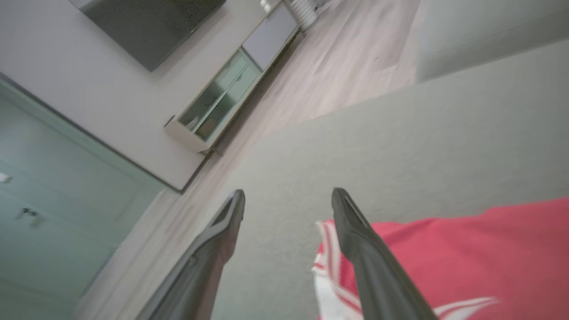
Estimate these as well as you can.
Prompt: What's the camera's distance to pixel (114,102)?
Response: 1.757 m

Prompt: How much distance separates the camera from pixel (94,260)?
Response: 2.145 m

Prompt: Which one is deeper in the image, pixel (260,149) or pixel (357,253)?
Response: pixel (260,149)

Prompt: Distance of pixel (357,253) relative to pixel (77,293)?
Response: 3.059 m

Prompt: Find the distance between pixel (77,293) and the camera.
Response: 2.041 m

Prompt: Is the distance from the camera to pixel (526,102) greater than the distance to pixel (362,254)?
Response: yes

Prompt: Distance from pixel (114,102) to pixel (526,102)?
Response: 2.324 m

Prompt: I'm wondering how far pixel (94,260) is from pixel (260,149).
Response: 2.604 m

